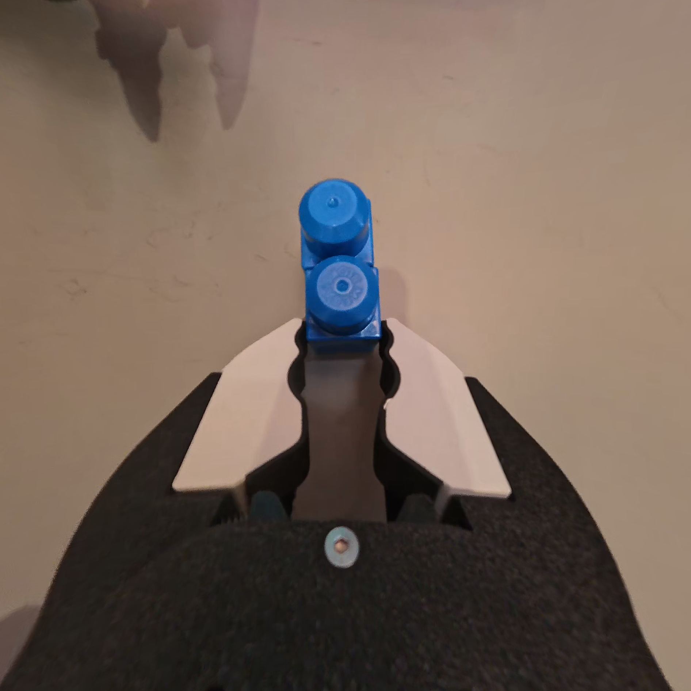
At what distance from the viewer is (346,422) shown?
15.2cm

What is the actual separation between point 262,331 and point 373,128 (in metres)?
0.138

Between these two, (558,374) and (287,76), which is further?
(287,76)

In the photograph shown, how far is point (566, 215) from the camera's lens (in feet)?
0.540

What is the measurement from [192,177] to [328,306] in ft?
0.467

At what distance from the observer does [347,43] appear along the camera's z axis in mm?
186

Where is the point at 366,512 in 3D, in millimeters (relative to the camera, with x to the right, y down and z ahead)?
(10, 82, 145)

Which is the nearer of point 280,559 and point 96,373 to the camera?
point 280,559

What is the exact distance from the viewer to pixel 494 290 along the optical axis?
0.524 feet

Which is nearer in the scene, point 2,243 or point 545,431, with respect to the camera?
point 545,431

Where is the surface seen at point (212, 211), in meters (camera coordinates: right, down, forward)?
(-0.078, -0.079, 0.171)

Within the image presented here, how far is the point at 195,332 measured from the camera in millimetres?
161

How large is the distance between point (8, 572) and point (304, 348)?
7.31 inches

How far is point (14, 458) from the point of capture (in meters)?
0.153

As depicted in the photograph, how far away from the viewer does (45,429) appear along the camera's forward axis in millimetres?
155

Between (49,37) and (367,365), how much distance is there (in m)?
0.301

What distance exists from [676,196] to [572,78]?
0.092 meters

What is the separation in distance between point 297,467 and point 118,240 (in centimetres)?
18.0

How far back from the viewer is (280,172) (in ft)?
0.570

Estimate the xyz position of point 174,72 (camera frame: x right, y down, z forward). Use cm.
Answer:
(-11.0, -17.4, 18.6)

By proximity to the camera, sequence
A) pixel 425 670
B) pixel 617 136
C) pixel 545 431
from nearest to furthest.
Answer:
pixel 425 670 < pixel 545 431 < pixel 617 136

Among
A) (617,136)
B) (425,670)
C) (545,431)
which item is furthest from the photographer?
(617,136)

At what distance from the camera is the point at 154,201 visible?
0.568 ft
